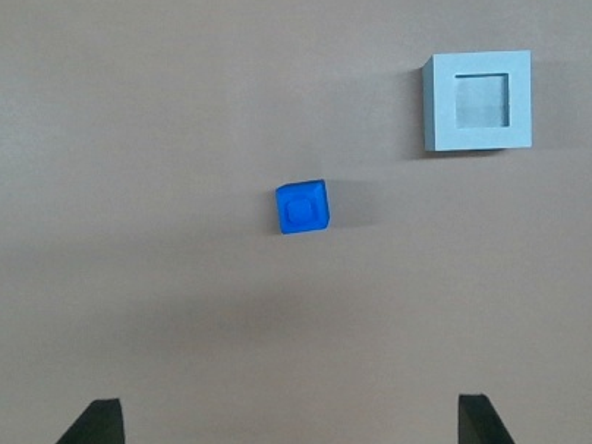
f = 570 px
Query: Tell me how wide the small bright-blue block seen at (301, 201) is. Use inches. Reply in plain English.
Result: Around 1.8 inches across.
